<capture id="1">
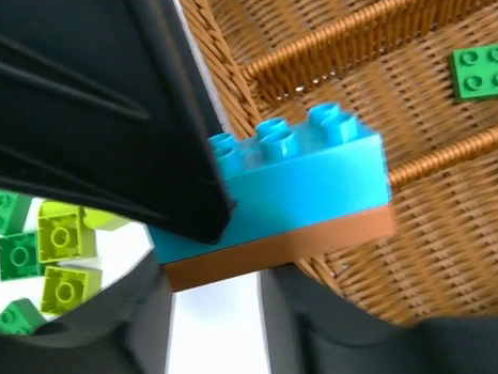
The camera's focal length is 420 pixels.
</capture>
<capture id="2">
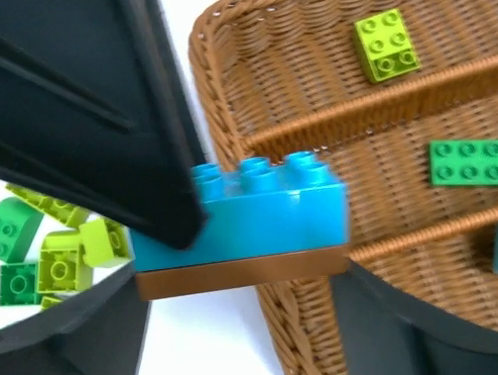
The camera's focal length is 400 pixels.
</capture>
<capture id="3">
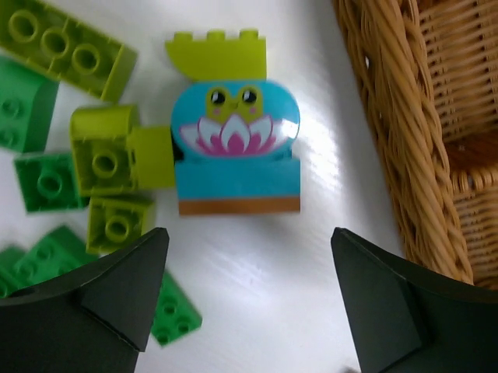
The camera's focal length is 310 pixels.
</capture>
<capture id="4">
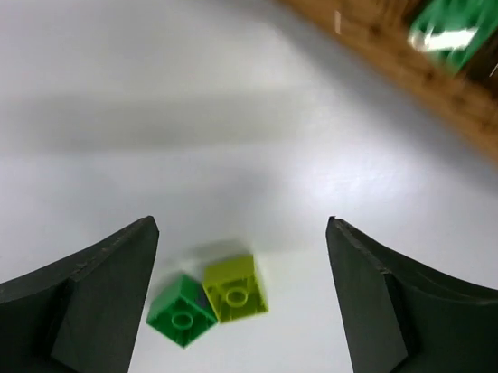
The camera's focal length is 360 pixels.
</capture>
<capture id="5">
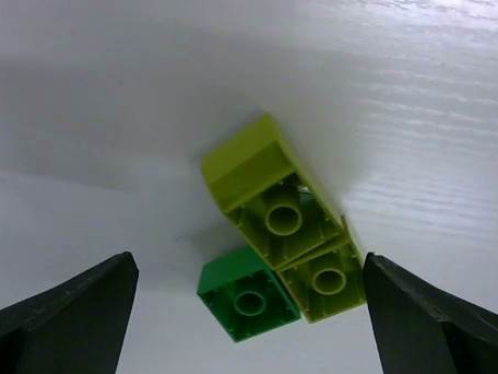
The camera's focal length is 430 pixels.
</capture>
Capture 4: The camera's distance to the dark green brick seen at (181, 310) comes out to 8.3 inches.
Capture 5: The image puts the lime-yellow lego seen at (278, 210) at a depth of 6.2 inches.
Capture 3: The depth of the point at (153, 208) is 7.1 inches.
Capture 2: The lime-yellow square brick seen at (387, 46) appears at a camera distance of 11.3 inches.
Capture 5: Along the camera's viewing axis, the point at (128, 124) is 6.4 inches out.
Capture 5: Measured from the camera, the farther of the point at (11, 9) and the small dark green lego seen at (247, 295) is the small dark green lego seen at (247, 295).
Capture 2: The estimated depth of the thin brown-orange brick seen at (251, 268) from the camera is 4.6 inches.
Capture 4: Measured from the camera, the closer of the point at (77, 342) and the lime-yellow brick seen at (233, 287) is the point at (77, 342).
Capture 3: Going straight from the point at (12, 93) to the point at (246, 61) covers 4.8 inches.
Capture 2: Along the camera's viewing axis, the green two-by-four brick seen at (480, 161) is 10.6 inches out.
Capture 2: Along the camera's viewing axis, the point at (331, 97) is 12.0 inches out.
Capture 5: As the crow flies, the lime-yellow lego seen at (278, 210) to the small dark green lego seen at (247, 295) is 1.7 inches.
